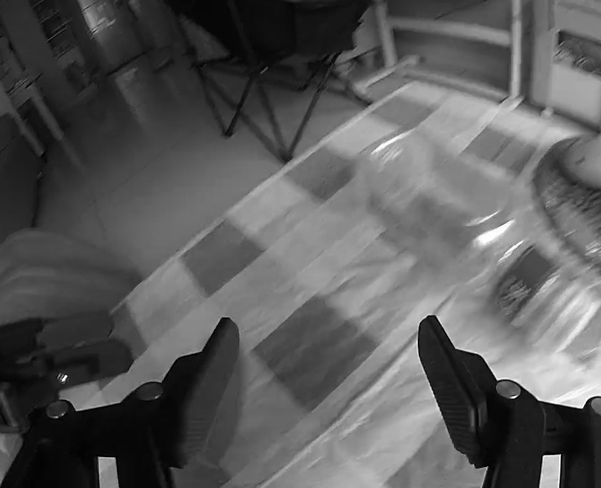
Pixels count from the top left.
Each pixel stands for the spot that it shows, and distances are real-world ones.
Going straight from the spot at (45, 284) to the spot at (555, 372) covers 66.3 cm.
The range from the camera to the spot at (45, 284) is 46.2 cm.
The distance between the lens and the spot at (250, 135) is 127.8 cm.
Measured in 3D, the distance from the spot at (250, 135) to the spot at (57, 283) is 96.5 cm.
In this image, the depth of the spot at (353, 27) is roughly 85.6 cm.
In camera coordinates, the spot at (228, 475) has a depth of 14.8 cm.
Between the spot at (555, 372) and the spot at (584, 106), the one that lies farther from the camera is the spot at (584, 106).
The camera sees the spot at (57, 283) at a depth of 47.9 cm.
